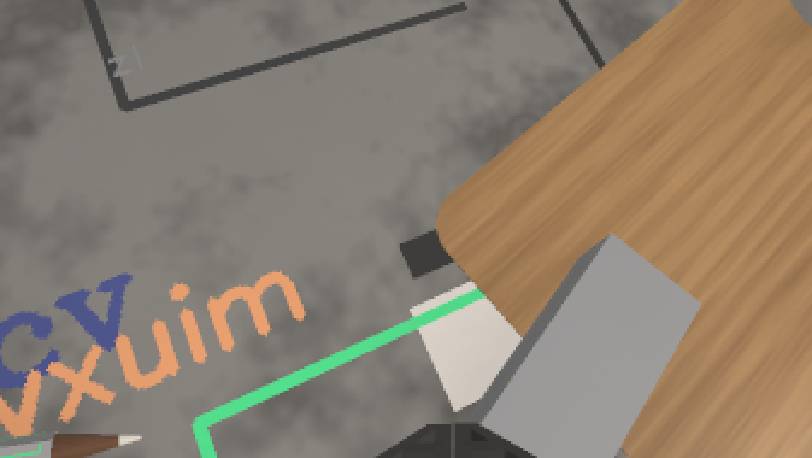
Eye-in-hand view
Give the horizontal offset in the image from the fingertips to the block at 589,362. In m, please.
Right 0.033 metres.

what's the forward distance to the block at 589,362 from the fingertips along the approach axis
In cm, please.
4.1 centimetres.

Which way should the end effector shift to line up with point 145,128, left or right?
Left.

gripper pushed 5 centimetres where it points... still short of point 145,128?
Yes.

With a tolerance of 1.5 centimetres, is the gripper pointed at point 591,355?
No.

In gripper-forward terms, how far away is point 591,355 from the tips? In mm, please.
42 millimetres.

